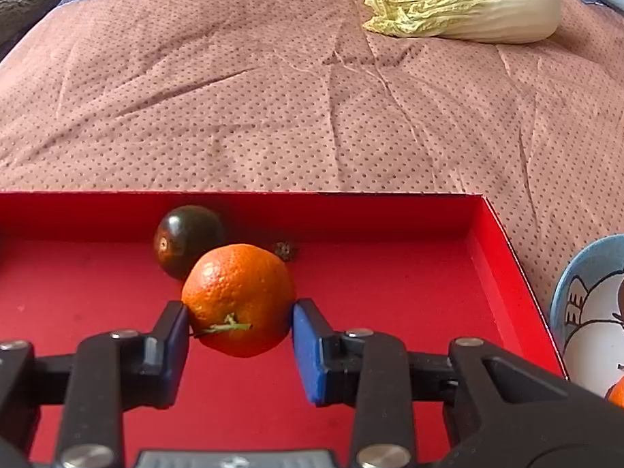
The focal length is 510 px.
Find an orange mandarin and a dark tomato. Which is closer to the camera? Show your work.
Orange mandarin: at (240, 295), depth ≈ 15.0 cm
Dark tomato: at (189, 240), depth ≈ 23.3 cm
Compare the depths: 15.0 < 23.3
Answer: orange mandarin
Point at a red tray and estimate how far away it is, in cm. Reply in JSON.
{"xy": [366, 315], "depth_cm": 23.8}
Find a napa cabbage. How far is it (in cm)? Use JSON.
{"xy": [461, 2], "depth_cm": 42.3}
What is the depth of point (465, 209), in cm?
26.1
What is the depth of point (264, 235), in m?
0.267
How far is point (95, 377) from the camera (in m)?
0.083
